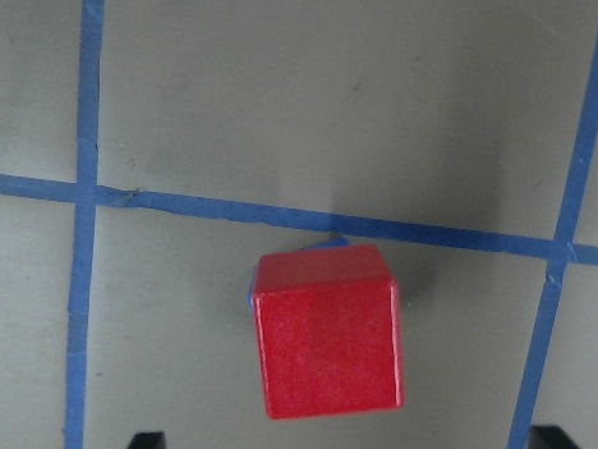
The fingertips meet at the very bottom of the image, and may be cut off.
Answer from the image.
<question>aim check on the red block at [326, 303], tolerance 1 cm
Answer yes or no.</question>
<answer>No</answer>
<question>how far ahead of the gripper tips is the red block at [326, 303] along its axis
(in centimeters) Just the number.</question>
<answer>4.6</answer>
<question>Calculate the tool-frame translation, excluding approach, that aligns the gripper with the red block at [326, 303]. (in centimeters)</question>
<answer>0.3 left, 2.7 up</answer>
